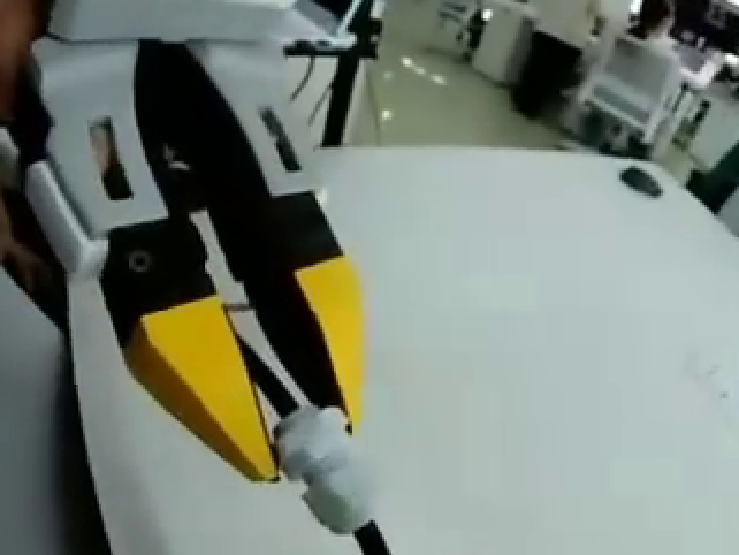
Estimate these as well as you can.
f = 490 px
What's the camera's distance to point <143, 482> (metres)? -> Depth: 0.256 metres.
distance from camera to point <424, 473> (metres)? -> It's 0.308 metres away.
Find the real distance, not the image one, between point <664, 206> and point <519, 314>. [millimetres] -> They're about 613 millimetres apart.
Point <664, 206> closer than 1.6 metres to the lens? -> Yes.
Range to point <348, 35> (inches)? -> Point <348, 35> sits about 20.6 inches away.
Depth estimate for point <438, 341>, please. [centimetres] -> Approximately 40.7 centimetres.
